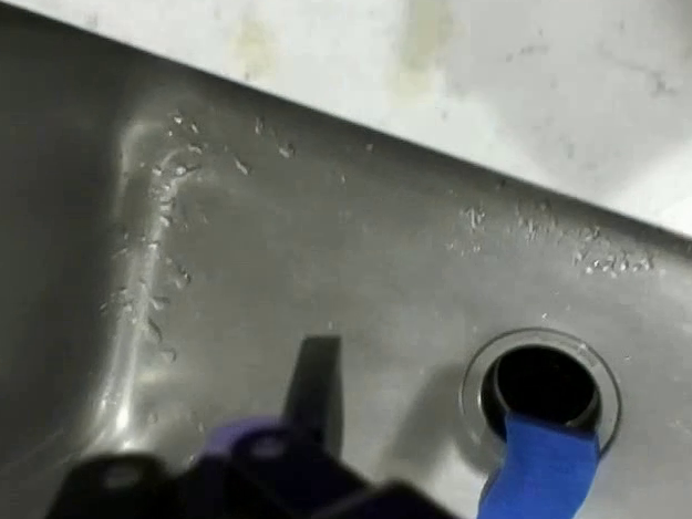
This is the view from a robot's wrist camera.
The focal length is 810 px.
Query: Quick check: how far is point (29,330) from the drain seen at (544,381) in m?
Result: roughly 0.365m
